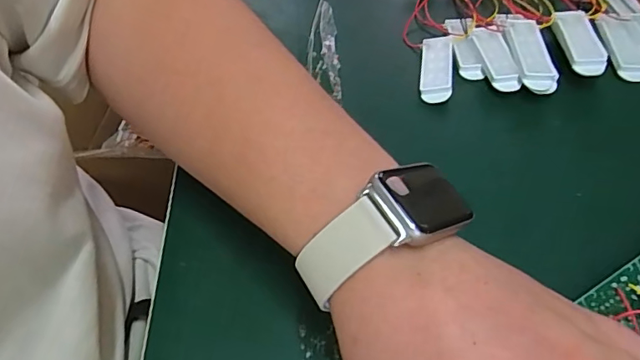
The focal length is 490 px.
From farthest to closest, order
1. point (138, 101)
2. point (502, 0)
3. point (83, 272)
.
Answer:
point (502, 0) → point (138, 101) → point (83, 272)

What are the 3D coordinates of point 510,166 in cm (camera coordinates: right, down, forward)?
(11.1, -0.8, 28.6)

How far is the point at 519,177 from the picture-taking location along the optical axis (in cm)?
28.0

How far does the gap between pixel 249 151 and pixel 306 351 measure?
9.7cm

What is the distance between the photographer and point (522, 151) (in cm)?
29.1

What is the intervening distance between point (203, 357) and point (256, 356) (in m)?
0.025

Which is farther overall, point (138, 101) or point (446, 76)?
point (446, 76)

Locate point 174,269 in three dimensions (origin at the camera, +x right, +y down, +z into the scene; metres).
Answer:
(-0.076, 0.047, 0.258)

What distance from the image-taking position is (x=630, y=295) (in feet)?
0.720

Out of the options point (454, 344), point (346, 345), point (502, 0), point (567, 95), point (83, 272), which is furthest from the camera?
point (502, 0)

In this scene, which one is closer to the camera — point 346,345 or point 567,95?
point 346,345

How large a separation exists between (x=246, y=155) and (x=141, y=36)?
8.0 centimetres

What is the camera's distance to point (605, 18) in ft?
1.120

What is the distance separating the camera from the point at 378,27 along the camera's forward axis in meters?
0.410

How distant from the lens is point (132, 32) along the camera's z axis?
0.746 ft

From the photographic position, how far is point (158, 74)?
224 mm

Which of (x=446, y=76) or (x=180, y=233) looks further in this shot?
(x=446, y=76)

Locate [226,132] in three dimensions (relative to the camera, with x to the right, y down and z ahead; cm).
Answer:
(-3.9, -2.0, 20.7)

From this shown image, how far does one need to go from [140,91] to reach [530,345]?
19.9cm

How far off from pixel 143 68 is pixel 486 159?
0.195 metres

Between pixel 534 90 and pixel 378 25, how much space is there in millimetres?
151

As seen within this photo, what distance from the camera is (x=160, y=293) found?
251 mm

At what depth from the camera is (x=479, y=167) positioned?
288 millimetres
